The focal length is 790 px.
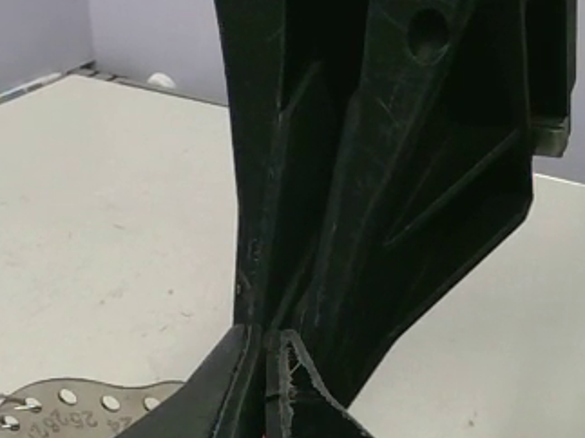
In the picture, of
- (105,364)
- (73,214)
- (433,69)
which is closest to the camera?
(433,69)

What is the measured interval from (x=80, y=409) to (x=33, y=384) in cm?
8.2

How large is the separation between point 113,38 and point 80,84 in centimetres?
11.3

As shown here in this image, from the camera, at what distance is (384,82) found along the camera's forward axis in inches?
5.85

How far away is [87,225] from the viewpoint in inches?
24.29

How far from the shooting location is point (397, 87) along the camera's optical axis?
0.15 meters

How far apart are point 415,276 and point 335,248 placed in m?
0.03

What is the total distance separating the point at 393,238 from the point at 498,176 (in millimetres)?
39

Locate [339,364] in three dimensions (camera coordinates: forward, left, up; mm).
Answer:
(152, -9, -29)

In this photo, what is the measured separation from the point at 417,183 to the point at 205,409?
78mm

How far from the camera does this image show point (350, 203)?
0.15 meters

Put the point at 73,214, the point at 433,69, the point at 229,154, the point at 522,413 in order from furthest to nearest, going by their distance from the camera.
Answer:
the point at 229,154 > the point at 73,214 > the point at 522,413 > the point at 433,69

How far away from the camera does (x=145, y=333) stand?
49.6cm

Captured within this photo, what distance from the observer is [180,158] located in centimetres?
73.0

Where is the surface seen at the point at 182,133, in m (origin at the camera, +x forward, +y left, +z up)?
(0.782, 0.109, 0.084)

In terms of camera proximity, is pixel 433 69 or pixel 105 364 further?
pixel 105 364

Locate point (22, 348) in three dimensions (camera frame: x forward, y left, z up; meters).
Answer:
(0.479, 0.166, -0.080)

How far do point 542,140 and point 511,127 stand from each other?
2.3 cm

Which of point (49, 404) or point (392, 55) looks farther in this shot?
point (49, 404)

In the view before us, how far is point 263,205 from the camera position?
0.16 m

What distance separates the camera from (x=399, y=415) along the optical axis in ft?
1.43

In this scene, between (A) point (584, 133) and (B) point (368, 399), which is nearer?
(B) point (368, 399)

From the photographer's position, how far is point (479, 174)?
175 mm
